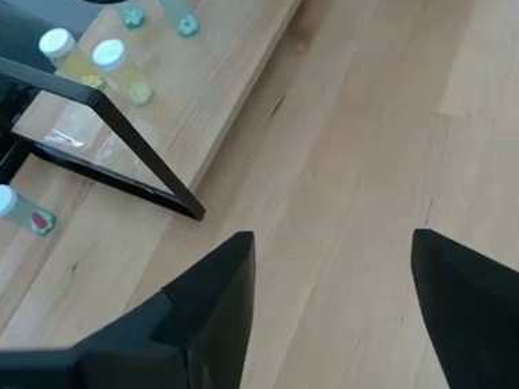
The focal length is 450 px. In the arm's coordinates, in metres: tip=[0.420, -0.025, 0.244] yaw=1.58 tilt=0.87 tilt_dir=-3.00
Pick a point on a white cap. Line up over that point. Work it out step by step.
White cap: at (0, 198)
Where the gripper would land: (363, 367)
Offset right in the image ≈ -0.287 m
Offset up in the image ≈ 0.125 m
Image right, in the arm's axes = (cos(yaw), sin(yaw)) = (cos(1.58), sin(1.58)) = (-0.009, 1.000)
Image up, in the arm's axes = (-sin(yaw), cos(yaw)) = (-1.000, -0.009)
Move = offset right × image right + offset up × image up = -0.287 × (-0.009, 1.000) + 0.125 × (-1.000, -0.009) = (-0.122, -0.288) m
Target = tip + move = (0.420, -0.025) + (-0.122, -0.288) = (0.298, -0.313) m
Distance to move = √((-0.122)² + (-0.288)²) = 0.313 m
Lined up to begin with (within 0.02 m)? 0.313 ≥ 0.02, so no
